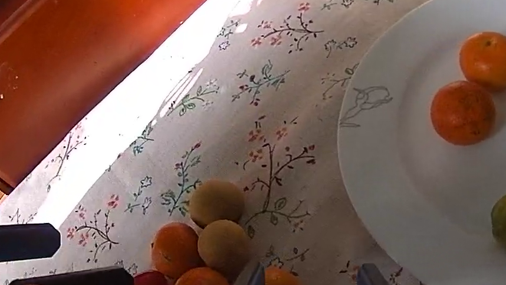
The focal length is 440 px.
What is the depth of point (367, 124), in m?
0.227
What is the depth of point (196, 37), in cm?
35.8
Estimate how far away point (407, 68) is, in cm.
24.0
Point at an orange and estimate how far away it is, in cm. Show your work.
Position in the image: (461, 107)
Edge pixels: (462, 80), (462, 145)
Size in the image = 145 - 80 = 65 px
Physical size ~ 3.0 cm
Distance = focal length * physical size / size in the image = 440 * 3.0 / 65 = 20.3 cm
